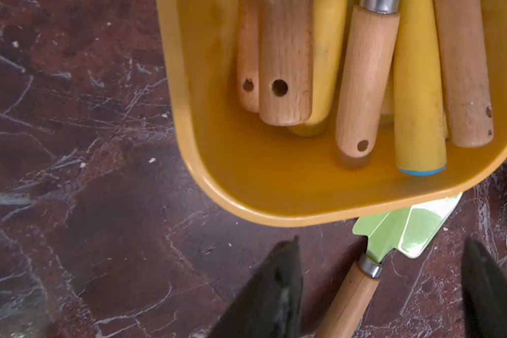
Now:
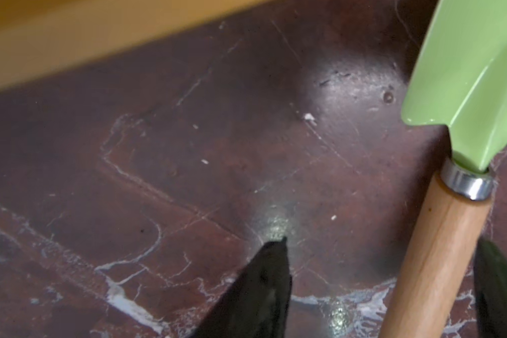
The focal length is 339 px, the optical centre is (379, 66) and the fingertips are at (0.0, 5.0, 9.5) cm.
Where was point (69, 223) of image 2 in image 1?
[104, 282]
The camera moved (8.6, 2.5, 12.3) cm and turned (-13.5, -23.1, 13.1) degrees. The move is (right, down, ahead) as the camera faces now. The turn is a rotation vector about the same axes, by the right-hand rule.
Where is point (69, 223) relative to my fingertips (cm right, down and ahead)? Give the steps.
In image 1: (104, 282)
Lens distortion: small
With the camera's turn undone = (104, 282) rotated by (13.5, 23.1, -13.1) degrees = (329, 185)
Shift in x = 329 - 69 = 260 px
Pixels from centre = 329 - 379 = -50 px
Depth = (focal length * move right - pixels from centre * move ahead) / shift = (339 * 8.6 - (-50) * 12.3) / 260 = (2915.4 - (-615)) / 260 = 3530.4 / 260 = 13.6 cm
Right of the camera: about -12.5 cm
Down from the camera: about 5.9 cm
Offset = (right, down, depth) - fingertips = (-12.5, 5.9, 13.6) - (0.0, 5.0, 9.5) = (-12.5, 0.9, 4.1) cm
Between the fingers? no
